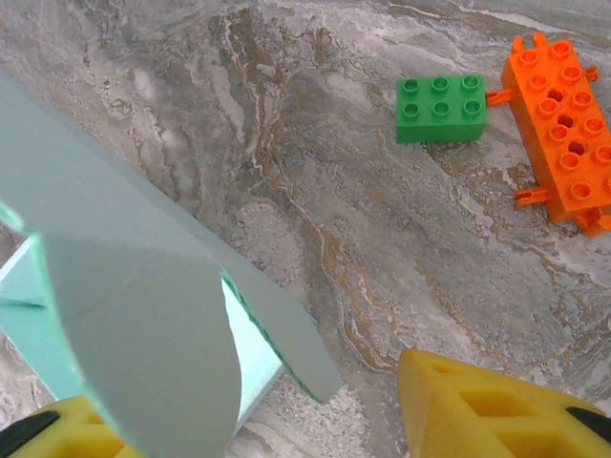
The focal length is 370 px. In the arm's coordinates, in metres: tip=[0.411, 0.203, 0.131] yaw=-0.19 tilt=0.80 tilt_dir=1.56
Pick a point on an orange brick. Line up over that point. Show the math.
Orange brick: at (564, 135)
Going straight down, the gripper lands at: (348, 365)
Offset right in the image ~ 0.118 m
Offset up in the image ~ 0.108 m
Image right, in the arm's axes = (cos(yaw), sin(yaw)) = (cos(-0.19), sin(-0.19)) = (0.982, -0.189)
Image up, in the arm's axes = (-sin(yaw), cos(yaw)) = (0.189, 0.982)
Move = offset right * image right + offset up * image up = 0.118 * (0.982, -0.189) + 0.108 * (0.189, 0.982) = (0.136, 0.084) m
Target = tip + move = (0.411, 0.203) + (0.136, 0.084) = (0.547, 0.287) m
Length of the move = sqrt(0.136**2 + 0.084**2) = 0.160 m
Lined up to begin with (within 0.02 m)? 0.160 >= 0.02, so no
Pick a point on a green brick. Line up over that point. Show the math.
Green brick: at (440, 108)
Going straight down, the gripper lands at: (348, 365)
Offset right in the image ~ 0.060 m
Offset up in the image ~ 0.135 m
Image right, in the arm's axes = (cos(yaw), sin(yaw)) = (cos(-0.19), sin(-0.19)) = (0.982, -0.189)
Image up, in the arm's axes = (-sin(yaw), cos(yaw)) = (0.189, 0.982)
Move = offset right * image right + offset up * image up = 0.060 * (0.982, -0.189) + 0.135 * (0.189, 0.982) = (0.084, 0.121) m
Target = tip + move = (0.411, 0.203) + (0.084, 0.121) = (0.495, 0.324) m
Length of the move = sqrt(0.084**2 + 0.121**2) = 0.147 m
Lined up to begin with (within 0.02 m)? 0.147 >= 0.02, so no
